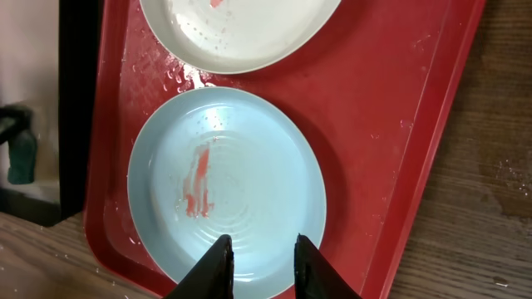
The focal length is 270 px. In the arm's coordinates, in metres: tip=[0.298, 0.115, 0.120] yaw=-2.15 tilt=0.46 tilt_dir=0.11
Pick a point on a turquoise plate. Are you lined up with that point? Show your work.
Turquoise plate: at (224, 191)
Spot straight below the gripper: (311, 182)
Offset right in the image ≈ -0.078 m
Offset up in the image ≈ -0.015 m
Image right, in the arm's axes = (cos(yaw), sin(yaw)) = (cos(-2.15), sin(-2.15)) = (-0.547, -0.837)
Image up, in the arm's axes = (-sin(yaw), cos(yaw)) = (0.837, -0.547)
Move = offset right * image right + offset up * image up = -0.078 * (-0.547, -0.837) + (-0.015) * (0.837, -0.547) = (0.030, 0.073) m
Goal = tip + move = (0.298, 0.115) + (0.030, 0.073) = (0.328, 0.188) m
Distance to move = sqrt(0.030^2 + 0.073^2) = 0.079 m
Lined up (within 0.02 m)? 0.079 >= 0.02, so no
